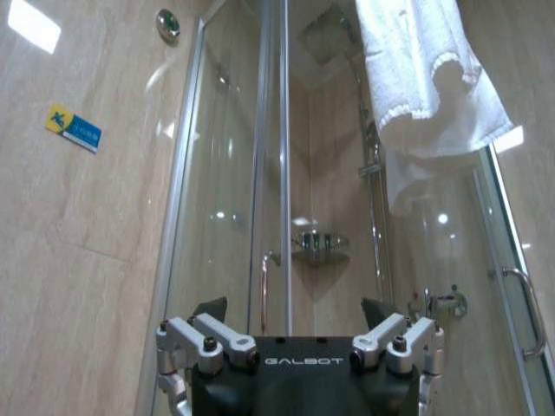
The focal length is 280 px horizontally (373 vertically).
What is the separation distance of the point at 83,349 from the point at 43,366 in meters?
0.073

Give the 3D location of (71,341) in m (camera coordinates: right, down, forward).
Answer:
(-0.487, 0.228, 0.653)

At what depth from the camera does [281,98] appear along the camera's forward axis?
77.2 centimetres

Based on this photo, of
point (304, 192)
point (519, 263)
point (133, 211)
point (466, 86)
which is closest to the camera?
point (466, 86)

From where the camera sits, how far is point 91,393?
0.662 m

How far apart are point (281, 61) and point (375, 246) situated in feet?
2.810

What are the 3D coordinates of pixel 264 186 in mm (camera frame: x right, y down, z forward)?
(-40, -48, 715)

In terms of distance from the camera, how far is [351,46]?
140.0 centimetres

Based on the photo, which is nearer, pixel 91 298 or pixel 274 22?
pixel 91 298

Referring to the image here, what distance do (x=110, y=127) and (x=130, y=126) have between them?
0.060m

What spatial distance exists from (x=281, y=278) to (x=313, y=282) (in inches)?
35.34

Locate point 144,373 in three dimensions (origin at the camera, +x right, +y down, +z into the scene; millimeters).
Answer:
(-363, 324, 750)

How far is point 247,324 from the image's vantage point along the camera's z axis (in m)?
0.619

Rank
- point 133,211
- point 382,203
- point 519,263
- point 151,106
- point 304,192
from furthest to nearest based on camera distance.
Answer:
point 304,192 > point 382,203 > point 151,106 > point 133,211 > point 519,263

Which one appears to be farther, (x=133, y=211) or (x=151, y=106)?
(x=151, y=106)

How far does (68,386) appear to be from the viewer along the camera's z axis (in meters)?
0.633

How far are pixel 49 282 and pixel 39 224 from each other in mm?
104

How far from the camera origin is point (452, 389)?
101.6 cm

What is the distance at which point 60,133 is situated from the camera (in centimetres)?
72.9

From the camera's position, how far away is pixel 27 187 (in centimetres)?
65.5

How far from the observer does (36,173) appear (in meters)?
0.674

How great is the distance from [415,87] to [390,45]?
9.7 centimetres
